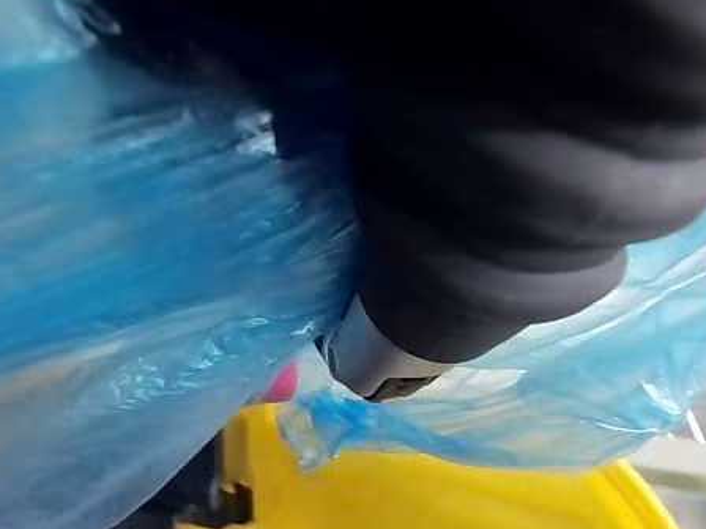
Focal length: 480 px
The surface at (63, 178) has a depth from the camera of 9.8 centimeters.
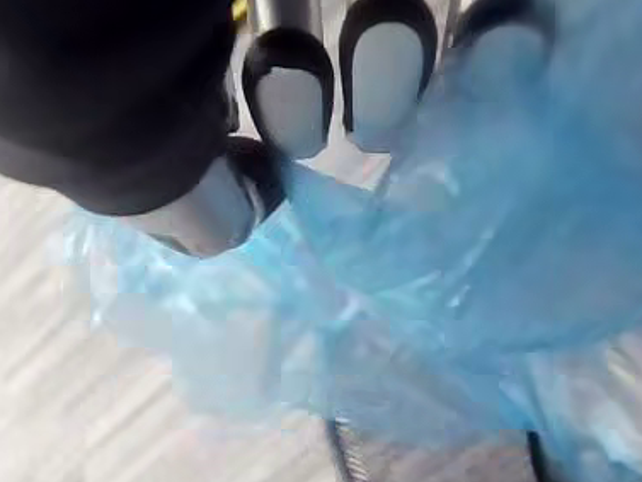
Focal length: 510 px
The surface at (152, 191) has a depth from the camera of 7.5 centimeters.
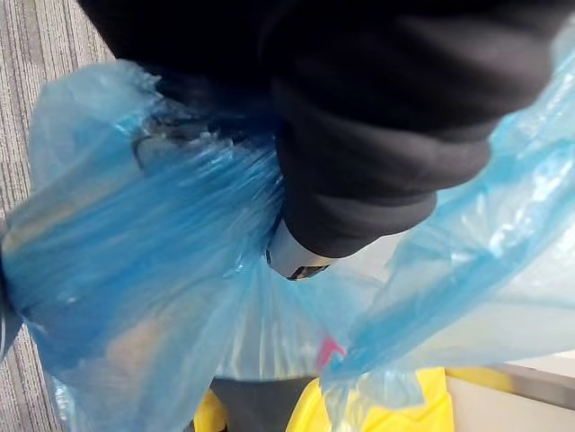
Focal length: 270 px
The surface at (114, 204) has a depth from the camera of 9.9 centimeters.
